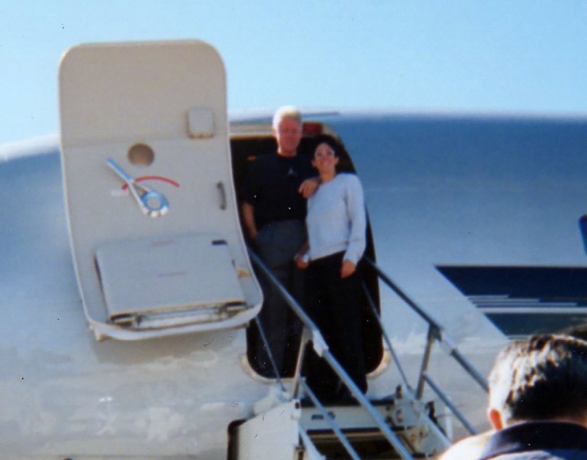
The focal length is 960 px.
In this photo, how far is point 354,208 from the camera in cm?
636

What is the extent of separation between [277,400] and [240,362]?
22.5 inches

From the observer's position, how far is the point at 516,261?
7.10 meters

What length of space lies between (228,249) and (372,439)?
153 cm

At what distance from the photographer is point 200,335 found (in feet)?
20.7

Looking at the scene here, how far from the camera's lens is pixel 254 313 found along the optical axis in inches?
237

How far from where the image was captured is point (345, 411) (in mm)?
6074

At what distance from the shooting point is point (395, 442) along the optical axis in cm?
477

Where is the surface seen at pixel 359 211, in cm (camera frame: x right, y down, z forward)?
(43, -12, 634)

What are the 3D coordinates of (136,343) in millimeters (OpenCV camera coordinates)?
(-1017, 730, 6227)

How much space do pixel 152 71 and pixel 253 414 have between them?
2.38 metres

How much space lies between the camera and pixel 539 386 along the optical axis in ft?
6.62

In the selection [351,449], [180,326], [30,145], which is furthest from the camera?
[30,145]

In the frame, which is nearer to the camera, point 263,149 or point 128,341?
point 128,341

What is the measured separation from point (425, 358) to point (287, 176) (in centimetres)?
172

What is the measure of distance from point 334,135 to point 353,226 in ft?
4.95

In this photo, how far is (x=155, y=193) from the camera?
20.9ft

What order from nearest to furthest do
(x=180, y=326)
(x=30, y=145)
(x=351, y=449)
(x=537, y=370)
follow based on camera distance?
(x=537, y=370)
(x=351, y=449)
(x=180, y=326)
(x=30, y=145)

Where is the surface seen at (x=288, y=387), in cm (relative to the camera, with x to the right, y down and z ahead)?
(-3, 105, 644)

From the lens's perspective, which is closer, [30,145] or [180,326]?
[180,326]

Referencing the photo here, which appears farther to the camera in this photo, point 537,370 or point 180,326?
point 180,326

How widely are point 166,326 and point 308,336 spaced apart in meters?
0.88

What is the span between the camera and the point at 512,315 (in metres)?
6.98
